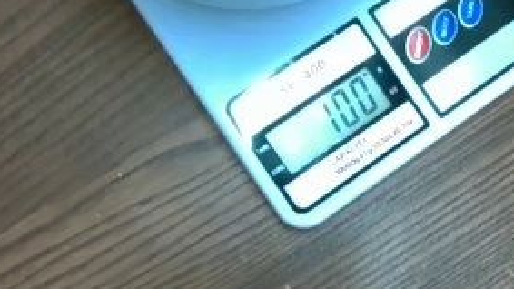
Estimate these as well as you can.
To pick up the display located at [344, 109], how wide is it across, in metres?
About 0.020 metres

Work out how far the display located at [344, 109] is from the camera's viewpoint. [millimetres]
About 248 millimetres

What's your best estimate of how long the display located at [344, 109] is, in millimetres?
About 51 millimetres

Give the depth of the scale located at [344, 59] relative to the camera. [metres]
About 0.249 metres

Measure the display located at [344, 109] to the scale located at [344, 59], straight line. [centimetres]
About 2.1 centimetres

